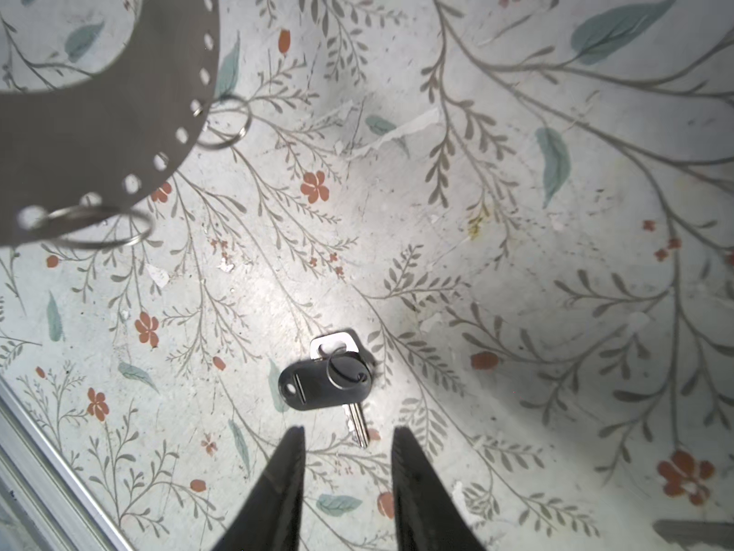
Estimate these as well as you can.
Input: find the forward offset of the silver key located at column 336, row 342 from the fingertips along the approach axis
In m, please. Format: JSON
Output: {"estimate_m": 0.054}
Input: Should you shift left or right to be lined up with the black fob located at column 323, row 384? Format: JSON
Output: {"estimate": "left"}
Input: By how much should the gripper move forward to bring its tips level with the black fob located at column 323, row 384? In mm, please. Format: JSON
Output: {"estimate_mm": 45}
